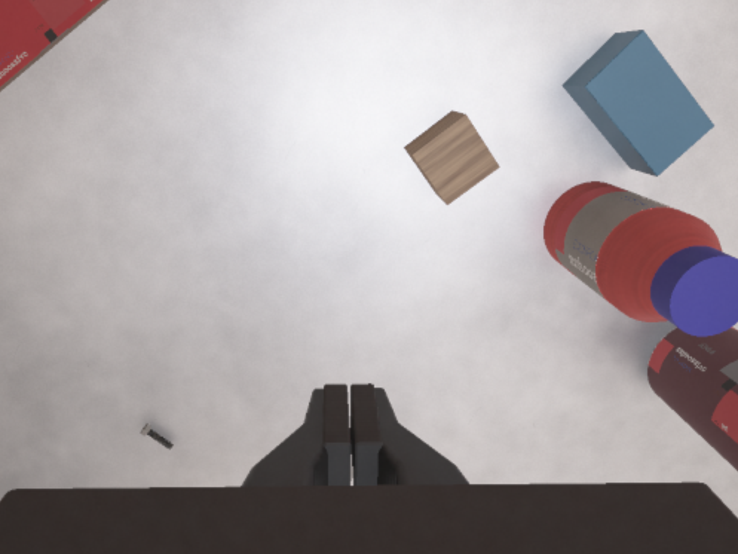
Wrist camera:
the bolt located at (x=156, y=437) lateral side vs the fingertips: Left
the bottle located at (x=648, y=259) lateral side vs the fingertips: Right
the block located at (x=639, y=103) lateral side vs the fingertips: Right
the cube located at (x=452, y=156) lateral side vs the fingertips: Right
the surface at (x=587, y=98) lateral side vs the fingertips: Right
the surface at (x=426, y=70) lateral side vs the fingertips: Right
